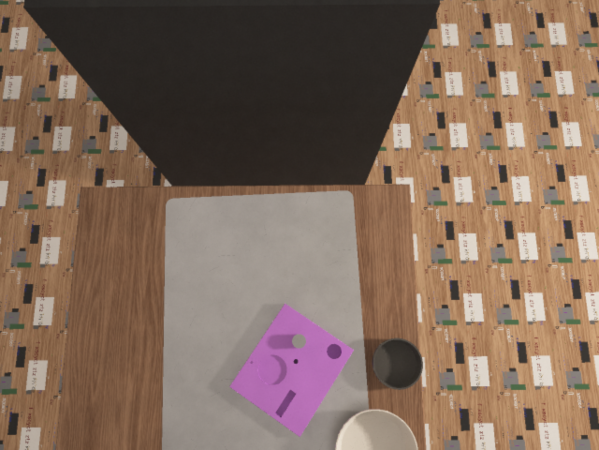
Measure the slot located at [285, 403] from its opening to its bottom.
Roughly 0.009m.
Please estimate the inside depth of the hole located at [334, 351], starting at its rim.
Roughly 0.013m.
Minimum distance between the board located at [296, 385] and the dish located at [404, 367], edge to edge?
Roughly 0.032m.
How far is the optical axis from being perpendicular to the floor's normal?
Roughly 77 degrees.
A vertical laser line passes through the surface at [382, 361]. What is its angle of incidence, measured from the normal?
Roughly 0 degrees.
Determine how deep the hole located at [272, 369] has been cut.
Roughly 0.005m.
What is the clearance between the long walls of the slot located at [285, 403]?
Roughly 0.011m.
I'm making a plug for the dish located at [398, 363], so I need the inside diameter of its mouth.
Roughly 0.073m.
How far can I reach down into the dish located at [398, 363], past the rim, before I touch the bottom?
Roughly 0.025m.
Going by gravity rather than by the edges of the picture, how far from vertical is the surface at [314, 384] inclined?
Roughly 90 degrees.
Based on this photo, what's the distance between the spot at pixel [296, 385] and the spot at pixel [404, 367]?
Roughly 0.177m.
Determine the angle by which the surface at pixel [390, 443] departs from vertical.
Roughly 90 degrees.
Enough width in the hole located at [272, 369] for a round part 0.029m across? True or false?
True.
